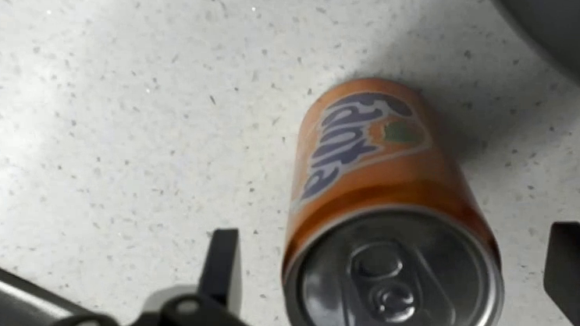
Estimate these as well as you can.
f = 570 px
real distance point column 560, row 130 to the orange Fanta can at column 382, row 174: 0.120 m
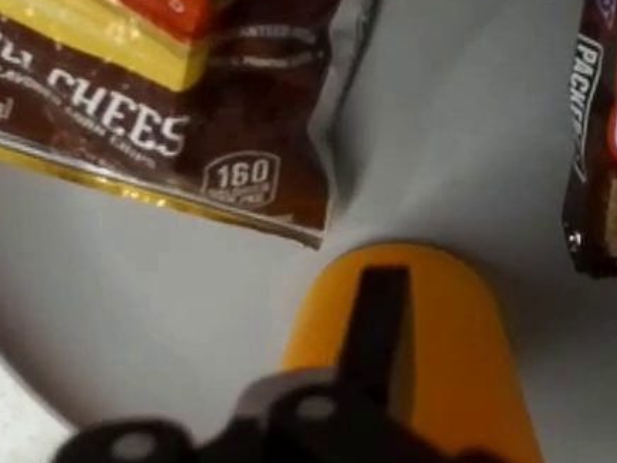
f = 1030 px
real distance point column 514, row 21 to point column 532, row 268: 0.073 m
